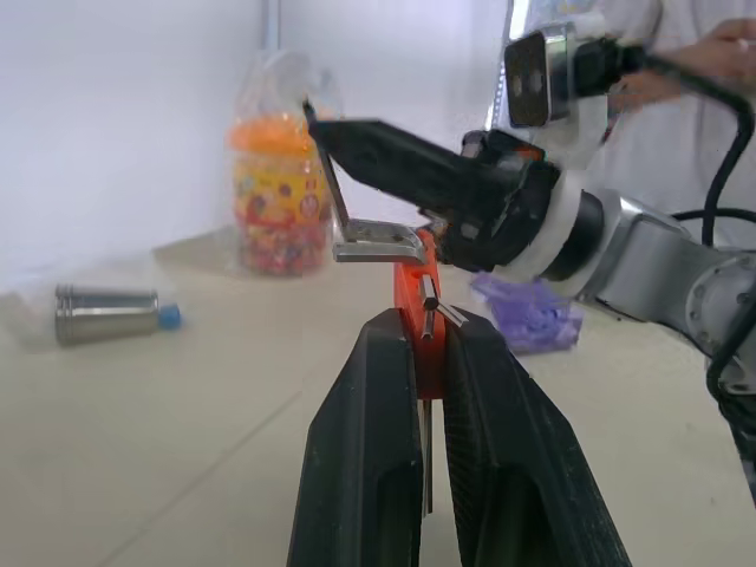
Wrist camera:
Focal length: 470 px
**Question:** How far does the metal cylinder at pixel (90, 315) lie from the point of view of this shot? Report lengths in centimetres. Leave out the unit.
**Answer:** 44.6

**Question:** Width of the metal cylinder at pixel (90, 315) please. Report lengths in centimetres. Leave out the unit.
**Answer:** 5.0

